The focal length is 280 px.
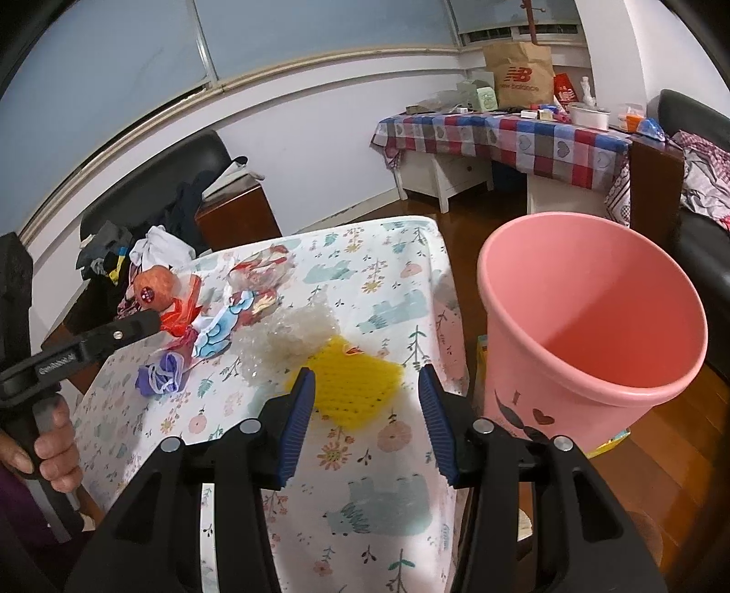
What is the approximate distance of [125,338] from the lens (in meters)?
0.137

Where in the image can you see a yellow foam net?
(351, 388)

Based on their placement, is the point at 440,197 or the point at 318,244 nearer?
the point at 318,244

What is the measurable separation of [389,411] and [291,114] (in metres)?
1.462

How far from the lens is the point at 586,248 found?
0.791 ft

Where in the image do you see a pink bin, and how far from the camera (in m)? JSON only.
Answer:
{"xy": [502, 365], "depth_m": 0.197}

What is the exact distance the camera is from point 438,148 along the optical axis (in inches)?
45.40

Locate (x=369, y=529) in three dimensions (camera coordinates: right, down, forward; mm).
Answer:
(2, 126, 117)

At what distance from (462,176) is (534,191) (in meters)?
0.566

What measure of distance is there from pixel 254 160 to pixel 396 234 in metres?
1.196

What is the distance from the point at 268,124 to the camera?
3.702 feet

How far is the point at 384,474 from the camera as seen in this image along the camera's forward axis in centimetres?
14.2

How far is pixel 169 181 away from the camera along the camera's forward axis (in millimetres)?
872

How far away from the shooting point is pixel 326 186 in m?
1.461

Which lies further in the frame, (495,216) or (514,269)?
(495,216)

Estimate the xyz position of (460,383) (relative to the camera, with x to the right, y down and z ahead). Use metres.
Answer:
(0.108, 0.096, 0.303)

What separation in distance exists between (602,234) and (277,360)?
35.8 centimetres

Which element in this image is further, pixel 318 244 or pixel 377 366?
pixel 318 244

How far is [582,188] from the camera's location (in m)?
0.689
